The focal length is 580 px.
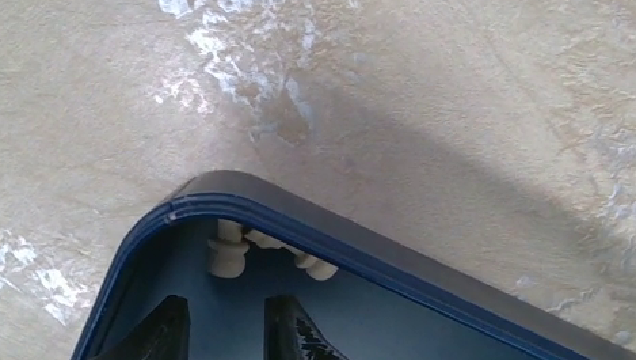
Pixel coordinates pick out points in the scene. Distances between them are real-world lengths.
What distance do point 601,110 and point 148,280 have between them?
0.141 m

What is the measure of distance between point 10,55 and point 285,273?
101 mm

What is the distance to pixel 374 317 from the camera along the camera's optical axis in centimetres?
17.4

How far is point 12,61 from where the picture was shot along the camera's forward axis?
6.30 inches

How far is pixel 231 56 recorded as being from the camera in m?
0.166

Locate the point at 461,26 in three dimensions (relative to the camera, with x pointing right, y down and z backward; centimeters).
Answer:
(4.0, -4.3, -17.2)

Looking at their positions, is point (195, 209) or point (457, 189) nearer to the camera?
point (195, 209)

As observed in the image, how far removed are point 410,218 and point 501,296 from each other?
0.110 feet

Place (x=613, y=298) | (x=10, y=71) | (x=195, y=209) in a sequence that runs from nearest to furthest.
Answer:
(x=195, y=209), (x=10, y=71), (x=613, y=298)

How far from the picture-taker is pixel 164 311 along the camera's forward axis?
0.411 feet

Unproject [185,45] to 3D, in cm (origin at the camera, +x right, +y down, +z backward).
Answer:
(-3.8, -3.8, -16.4)

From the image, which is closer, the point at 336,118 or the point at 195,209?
the point at 195,209

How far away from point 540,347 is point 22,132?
146 mm

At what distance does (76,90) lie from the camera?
0.533 feet

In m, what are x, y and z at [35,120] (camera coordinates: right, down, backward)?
(-0.082, -0.017, -0.162)

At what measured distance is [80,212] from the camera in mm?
166

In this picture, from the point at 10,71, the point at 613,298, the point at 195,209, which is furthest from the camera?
the point at 613,298

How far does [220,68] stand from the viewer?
0.544 ft

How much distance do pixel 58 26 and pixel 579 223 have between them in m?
0.163

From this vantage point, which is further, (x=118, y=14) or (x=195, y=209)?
(x=118, y=14)

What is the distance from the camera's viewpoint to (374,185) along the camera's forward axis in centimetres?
17.4

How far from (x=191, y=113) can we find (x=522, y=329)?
10.3 centimetres

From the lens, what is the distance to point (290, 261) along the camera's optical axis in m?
0.169
